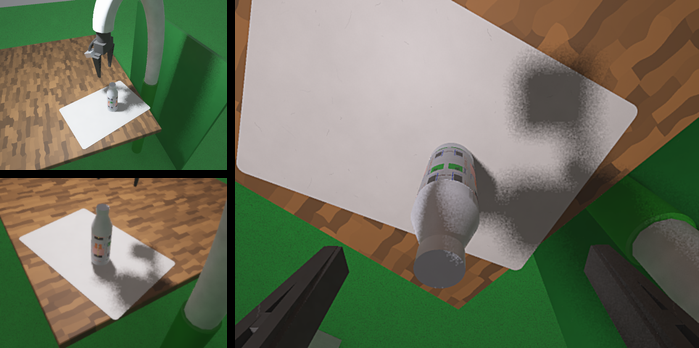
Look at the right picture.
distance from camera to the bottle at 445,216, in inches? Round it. 6in
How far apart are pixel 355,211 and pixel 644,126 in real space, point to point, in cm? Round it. 36cm
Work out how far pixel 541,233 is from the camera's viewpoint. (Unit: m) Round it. 0.33m
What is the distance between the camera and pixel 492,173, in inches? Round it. 12in
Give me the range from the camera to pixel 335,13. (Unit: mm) 223mm
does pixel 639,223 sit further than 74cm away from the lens no
